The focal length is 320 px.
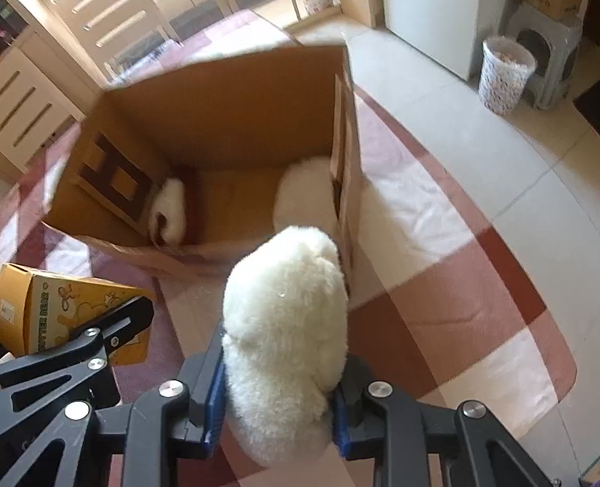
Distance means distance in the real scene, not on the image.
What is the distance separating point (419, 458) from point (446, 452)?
1.9cm

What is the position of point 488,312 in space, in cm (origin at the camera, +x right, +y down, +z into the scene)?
(17.6, 6.3, 25.3)

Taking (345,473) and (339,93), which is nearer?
(339,93)

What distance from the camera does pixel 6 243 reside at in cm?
44.5

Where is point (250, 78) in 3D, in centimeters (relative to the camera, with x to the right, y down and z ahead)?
(-3.6, -12.6, 21.8)

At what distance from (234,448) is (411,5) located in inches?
65.87

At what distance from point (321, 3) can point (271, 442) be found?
206.1 centimetres

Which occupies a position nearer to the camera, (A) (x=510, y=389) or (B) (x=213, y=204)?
(A) (x=510, y=389)

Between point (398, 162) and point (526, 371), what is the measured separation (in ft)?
0.824

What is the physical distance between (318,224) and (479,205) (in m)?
0.986

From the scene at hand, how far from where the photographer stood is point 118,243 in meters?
0.277

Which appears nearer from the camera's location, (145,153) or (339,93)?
(339,93)

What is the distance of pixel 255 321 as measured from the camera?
0.274ft

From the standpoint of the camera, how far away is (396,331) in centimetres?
26.8

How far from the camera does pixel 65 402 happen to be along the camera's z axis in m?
0.075

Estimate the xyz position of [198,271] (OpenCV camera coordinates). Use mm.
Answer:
(-72, 20, 218)

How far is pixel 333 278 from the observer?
88mm

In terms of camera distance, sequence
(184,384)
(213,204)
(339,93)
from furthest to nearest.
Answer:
(213,204)
(339,93)
(184,384)

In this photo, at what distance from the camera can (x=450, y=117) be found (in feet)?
3.822

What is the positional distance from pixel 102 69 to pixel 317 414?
1506 mm

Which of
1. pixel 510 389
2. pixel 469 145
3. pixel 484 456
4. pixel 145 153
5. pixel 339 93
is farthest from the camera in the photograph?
pixel 469 145

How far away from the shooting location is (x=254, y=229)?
1.066 feet

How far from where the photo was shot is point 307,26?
5.181 ft
